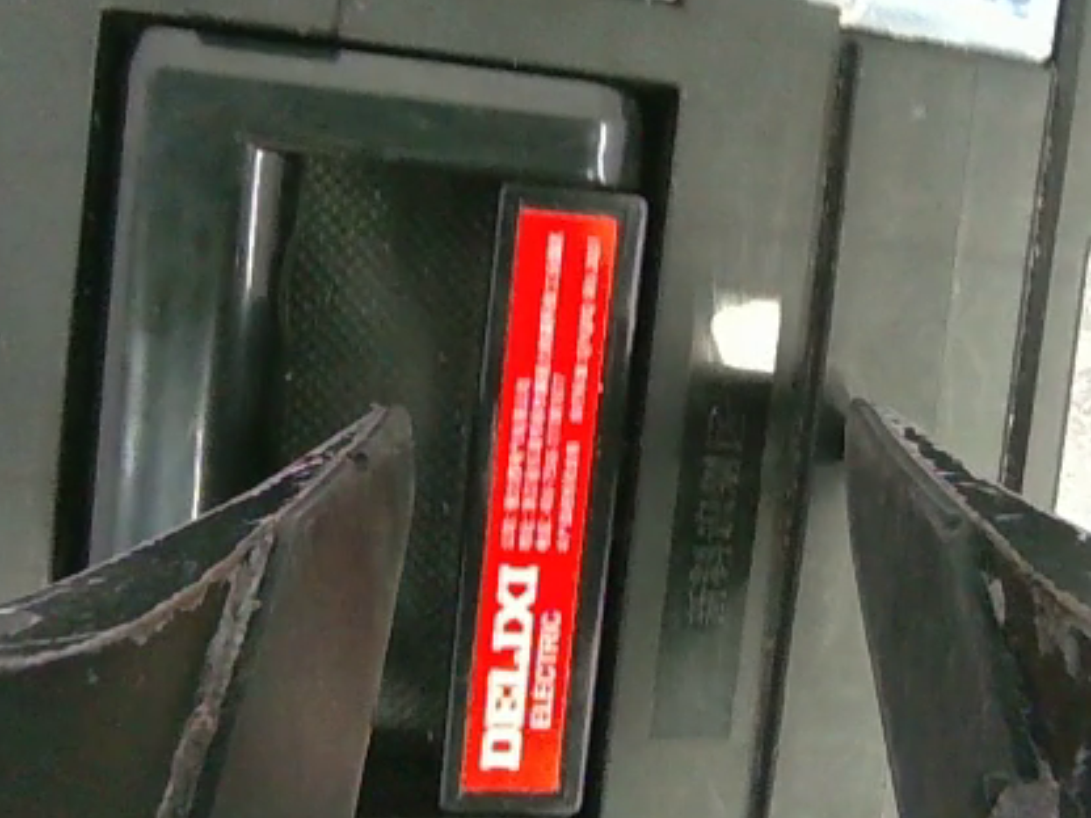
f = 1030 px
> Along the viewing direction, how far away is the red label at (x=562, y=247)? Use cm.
14.5 cm
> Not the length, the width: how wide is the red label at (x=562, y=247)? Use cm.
1.4 cm
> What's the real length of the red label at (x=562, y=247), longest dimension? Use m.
0.086 m
